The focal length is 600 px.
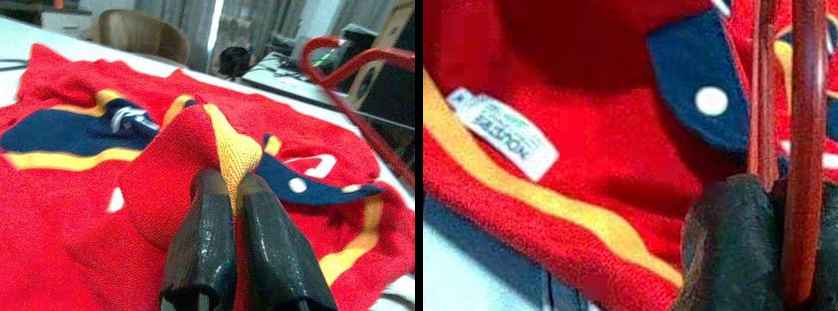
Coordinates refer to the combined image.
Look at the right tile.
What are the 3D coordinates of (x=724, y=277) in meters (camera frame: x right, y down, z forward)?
(0.010, 0.013, 0.064)

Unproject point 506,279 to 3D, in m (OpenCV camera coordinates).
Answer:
(-0.044, 0.045, 0.230)

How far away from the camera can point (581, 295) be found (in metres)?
0.22

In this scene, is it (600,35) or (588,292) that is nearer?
(588,292)

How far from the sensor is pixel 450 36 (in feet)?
0.90

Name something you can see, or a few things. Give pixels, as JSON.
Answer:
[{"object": "red hanger", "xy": [804, 48]}]

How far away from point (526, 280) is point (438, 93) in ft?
0.28

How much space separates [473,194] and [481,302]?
3.8 cm

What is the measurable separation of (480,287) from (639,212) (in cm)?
6.4

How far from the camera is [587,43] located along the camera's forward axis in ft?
0.92

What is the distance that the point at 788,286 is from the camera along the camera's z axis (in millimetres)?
66

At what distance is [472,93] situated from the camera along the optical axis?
0.889 feet

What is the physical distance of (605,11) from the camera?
0.28 meters

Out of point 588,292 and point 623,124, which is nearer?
point 588,292

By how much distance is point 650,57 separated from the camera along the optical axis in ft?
0.90

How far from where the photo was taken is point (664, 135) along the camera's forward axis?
25.4 centimetres
